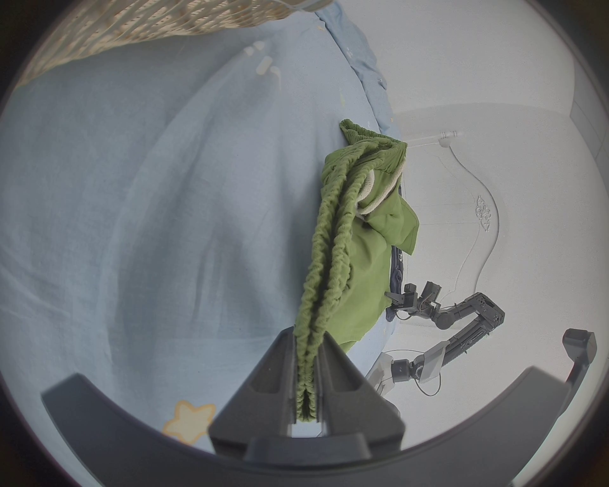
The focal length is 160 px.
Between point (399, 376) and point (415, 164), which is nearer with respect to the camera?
point (399, 376)

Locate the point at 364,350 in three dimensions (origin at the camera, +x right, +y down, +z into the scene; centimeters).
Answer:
(13.2, 23.5, 30.9)

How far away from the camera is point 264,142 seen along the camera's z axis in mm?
103

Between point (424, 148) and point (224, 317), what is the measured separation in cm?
154.2

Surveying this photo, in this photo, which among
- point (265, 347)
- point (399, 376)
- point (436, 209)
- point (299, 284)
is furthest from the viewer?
point (436, 209)

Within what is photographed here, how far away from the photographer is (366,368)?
0.345m

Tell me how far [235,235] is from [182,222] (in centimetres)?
3.0

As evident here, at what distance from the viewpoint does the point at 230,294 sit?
8.4 centimetres

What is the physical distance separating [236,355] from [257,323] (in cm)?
2.4

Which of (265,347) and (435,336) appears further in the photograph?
(435,336)

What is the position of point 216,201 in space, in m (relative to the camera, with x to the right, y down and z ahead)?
(-0.046, -0.022, 0.078)

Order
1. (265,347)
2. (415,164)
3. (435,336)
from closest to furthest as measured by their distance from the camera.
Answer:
(265,347), (435,336), (415,164)

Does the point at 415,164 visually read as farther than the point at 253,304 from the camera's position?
Yes

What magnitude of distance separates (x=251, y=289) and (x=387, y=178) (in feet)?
0.516

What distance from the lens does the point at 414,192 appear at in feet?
3.211

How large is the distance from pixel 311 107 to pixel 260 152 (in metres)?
0.112

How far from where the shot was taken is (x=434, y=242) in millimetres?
832

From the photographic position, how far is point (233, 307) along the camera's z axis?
3.36 inches

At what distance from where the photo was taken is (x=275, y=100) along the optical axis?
10.8 cm

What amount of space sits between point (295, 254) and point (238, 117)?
0.344 ft

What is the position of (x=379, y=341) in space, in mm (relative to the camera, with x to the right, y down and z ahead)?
(241, 315, 453)

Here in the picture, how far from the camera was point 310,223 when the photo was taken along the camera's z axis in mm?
147

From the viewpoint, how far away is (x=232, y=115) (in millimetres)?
80
